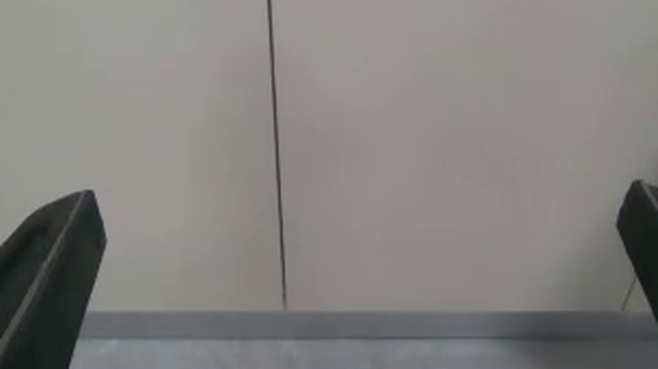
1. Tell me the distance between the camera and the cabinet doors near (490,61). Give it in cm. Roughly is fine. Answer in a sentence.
The estimated depth of the cabinet doors near (490,61) from the camera is 64 centimetres.
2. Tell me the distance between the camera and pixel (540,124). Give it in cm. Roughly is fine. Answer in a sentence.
The estimated depth of pixel (540,124) from the camera is 68 centimetres.
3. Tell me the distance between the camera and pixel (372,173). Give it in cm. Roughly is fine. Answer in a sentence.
The estimated depth of pixel (372,173) from the camera is 72 centimetres.
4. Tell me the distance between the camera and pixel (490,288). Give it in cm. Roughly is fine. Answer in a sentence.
The estimated depth of pixel (490,288) from the camera is 83 centimetres.
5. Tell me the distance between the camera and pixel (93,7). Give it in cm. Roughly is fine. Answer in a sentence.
The estimated depth of pixel (93,7) from the camera is 60 centimetres.
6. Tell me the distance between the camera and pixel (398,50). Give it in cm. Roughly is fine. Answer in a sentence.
The estimated depth of pixel (398,50) from the camera is 63 centimetres.
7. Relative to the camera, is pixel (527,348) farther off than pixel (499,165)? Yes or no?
yes
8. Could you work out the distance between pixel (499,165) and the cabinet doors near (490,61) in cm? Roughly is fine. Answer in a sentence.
The vector from pixel (499,165) to the cabinet doors near (490,61) has a length of 12 centimetres.
